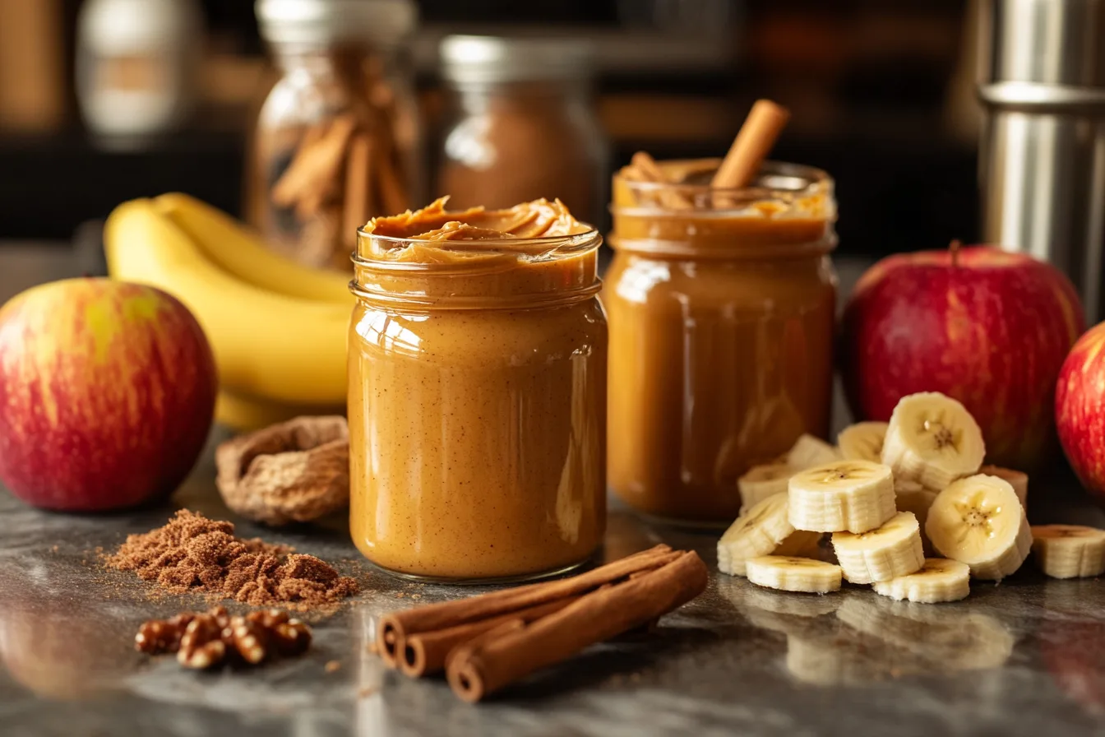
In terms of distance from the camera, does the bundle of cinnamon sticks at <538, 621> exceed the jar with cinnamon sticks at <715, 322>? No.
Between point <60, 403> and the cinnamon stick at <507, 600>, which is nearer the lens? cinnamon stick at <507, 600>
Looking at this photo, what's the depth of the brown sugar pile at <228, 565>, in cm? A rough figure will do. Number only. 66
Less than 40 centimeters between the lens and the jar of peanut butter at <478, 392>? No.
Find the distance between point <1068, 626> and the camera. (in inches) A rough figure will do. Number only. 24
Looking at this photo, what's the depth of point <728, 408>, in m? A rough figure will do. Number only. 0.71
